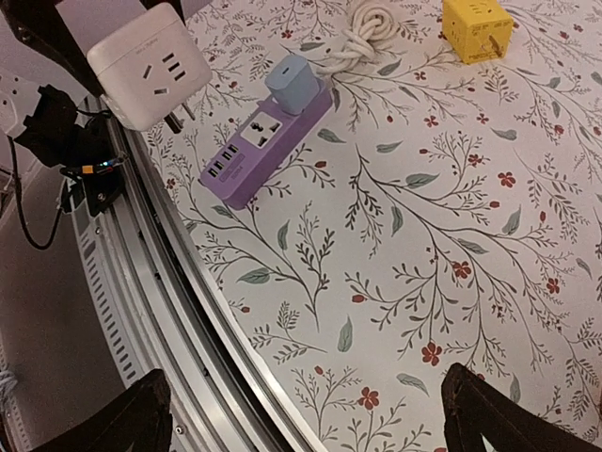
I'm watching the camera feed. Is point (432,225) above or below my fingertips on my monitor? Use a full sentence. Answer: Point (432,225) appears above the fingertips in the photo.
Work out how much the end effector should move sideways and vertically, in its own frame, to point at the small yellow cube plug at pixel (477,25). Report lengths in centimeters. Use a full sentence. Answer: The alignment correction needed for the small yellow cube plug at pixel (477,25) in gripper coordinates is 17.5 centimeters right and 16.4 centimeters up.
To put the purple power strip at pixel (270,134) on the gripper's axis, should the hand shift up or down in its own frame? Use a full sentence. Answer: In the gripper frame, the vertical direction toward the purple power strip at pixel (270,134) is up.
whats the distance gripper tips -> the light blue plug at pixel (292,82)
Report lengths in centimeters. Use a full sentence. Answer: The distance separating the light blue plug at pixel (292,82) from the fingertips is 24.8 centimeters.
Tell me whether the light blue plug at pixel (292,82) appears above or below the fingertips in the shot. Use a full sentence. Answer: The light blue plug at pixel (292,82) appears above the fingertips in the shot.
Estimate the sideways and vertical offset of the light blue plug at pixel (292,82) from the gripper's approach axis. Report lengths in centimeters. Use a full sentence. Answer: To line the gripper up with the light blue plug at pixel (292,82) in its own frame, it should move 0.9 centimeters left and 9.0 centimeters up.
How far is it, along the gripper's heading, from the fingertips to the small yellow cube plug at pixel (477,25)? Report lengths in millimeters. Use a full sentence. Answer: The gripper's remaining advance to be level with the small yellow cube plug at pixel (477,25) is 241 millimeters.
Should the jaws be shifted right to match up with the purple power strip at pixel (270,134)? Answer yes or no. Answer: No.
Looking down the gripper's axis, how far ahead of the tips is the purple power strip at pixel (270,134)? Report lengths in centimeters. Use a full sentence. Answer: The axial distance from the jaws to the purple power strip at pixel (270,134) is 24.9 centimeters.
